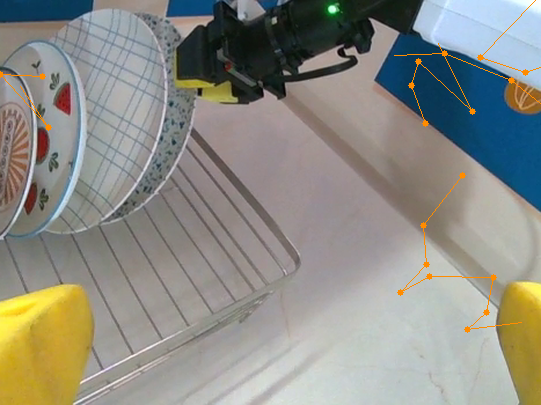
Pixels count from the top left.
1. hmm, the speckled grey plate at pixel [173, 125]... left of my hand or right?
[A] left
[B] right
A
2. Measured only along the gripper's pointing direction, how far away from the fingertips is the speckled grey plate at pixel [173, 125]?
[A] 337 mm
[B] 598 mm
A
